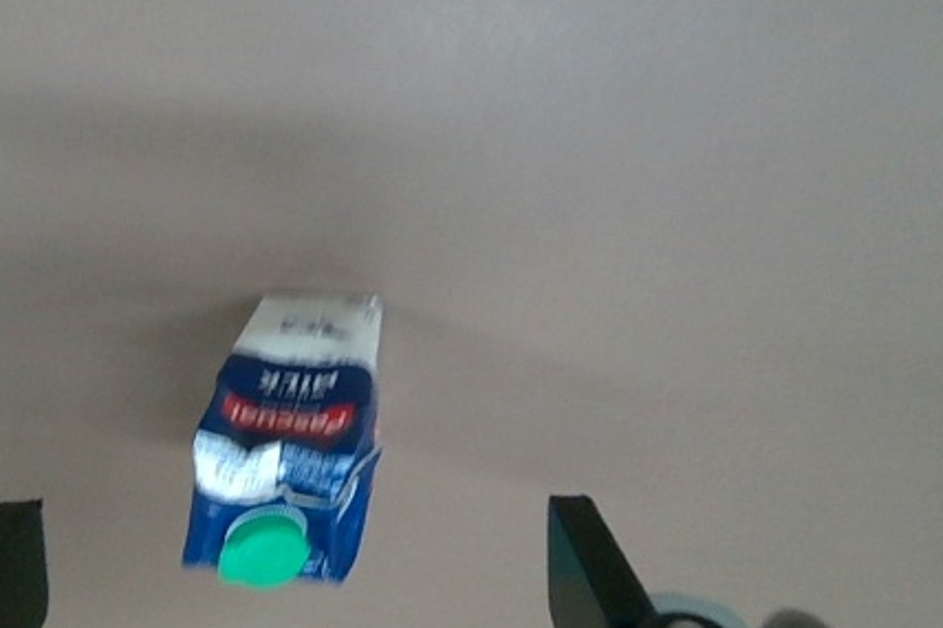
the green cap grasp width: 3.3 centimeters
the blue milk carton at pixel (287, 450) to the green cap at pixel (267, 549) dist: 4.0 centimeters
